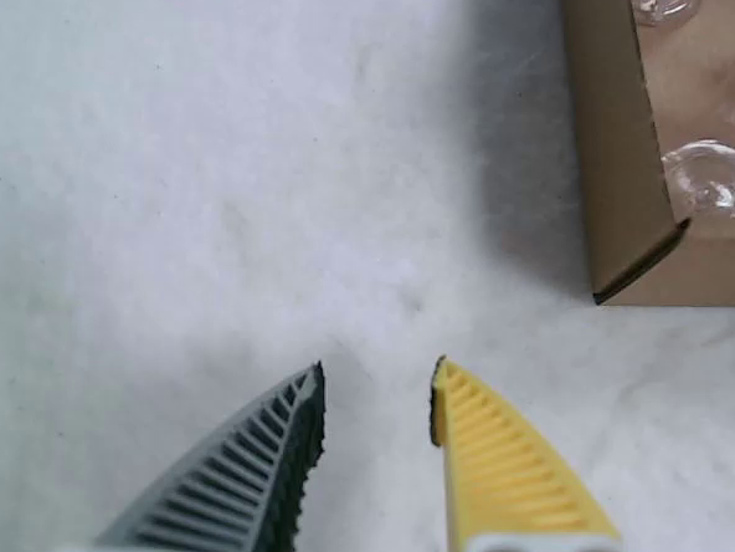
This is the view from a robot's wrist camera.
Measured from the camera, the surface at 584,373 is 18 cm away.
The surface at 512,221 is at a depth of 19 cm.
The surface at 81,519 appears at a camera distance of 17 cm.
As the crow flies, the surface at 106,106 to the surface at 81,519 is 14 cm.
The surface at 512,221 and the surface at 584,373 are 5 cm apart.
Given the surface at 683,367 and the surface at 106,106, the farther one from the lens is the surface at 106,106.
